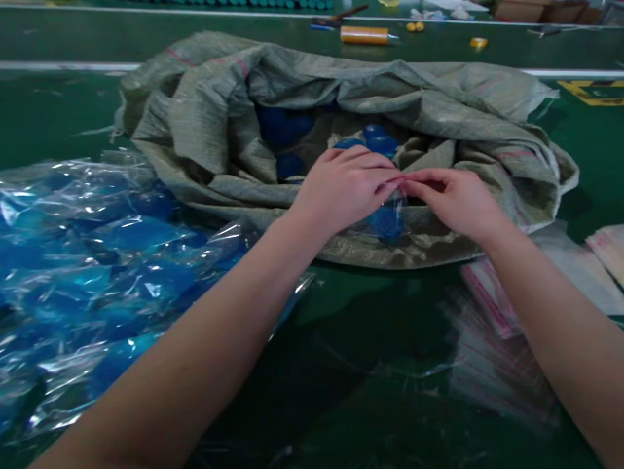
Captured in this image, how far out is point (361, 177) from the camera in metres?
0.26

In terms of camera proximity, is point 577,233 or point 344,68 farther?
point 344,68

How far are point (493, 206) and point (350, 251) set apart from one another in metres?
0.19

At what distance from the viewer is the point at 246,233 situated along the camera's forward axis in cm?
39.8

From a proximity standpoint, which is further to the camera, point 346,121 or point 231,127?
point 346,121

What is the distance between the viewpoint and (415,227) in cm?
40.7

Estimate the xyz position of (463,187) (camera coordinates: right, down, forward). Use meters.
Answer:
(0.151, -0.061, 0.274)

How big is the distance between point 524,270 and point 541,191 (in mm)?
214

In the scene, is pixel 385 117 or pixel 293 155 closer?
pixel 293 155

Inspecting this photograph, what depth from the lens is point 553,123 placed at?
539 millimetres

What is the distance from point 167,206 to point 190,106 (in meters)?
0.19

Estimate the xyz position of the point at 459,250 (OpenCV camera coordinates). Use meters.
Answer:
(0.187, 0.030, 0.362)

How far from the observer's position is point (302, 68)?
54.7cm

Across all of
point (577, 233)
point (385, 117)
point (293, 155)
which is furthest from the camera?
point (385, 117)

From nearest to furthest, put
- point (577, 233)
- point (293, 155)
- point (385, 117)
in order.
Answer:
point (577, 233)
point (293, 155)
point (385, 117)

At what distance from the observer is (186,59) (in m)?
0.51

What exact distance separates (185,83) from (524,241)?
0.54m

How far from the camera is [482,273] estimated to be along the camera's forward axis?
352 mm

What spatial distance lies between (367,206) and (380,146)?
29.6cm

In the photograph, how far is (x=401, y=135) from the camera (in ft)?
1.81

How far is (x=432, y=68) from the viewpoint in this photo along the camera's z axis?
603mm

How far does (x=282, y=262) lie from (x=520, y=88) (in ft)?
2.09

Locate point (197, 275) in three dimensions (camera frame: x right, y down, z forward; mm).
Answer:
(-115, 55, 372)
